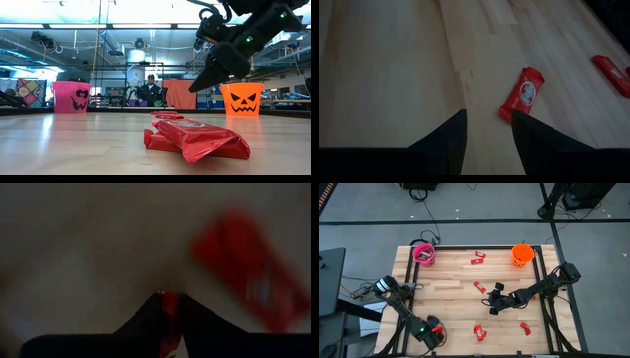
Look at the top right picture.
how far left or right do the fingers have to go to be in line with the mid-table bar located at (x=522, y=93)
4.7 cm right
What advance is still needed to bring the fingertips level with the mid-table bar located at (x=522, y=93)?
8.6 cm
